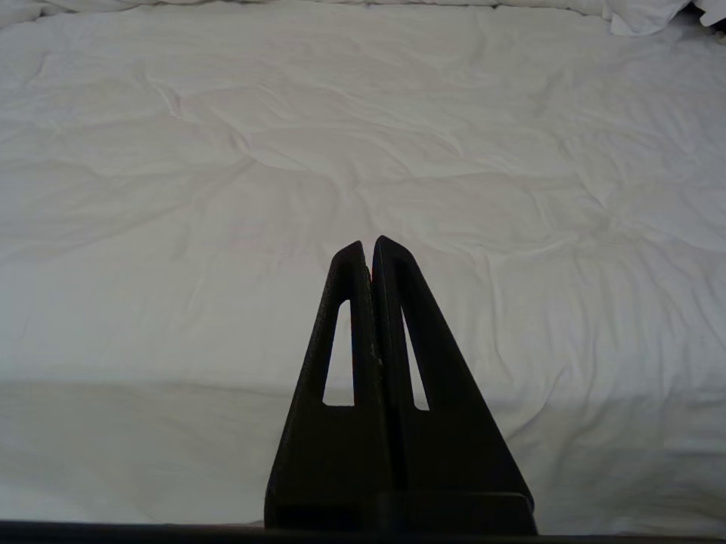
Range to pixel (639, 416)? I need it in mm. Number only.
441
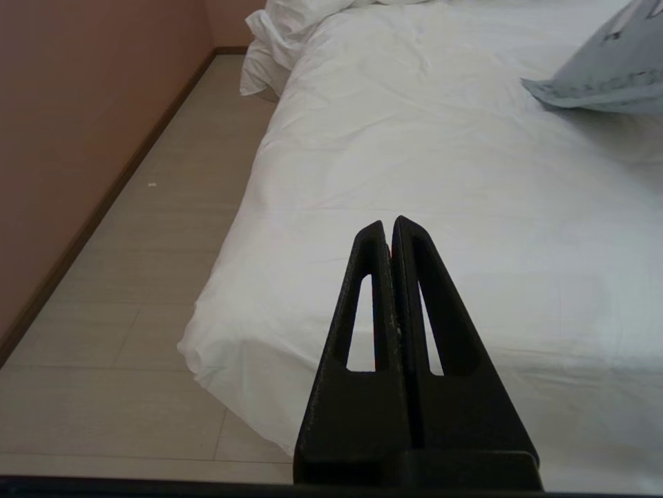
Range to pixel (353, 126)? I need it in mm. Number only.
665
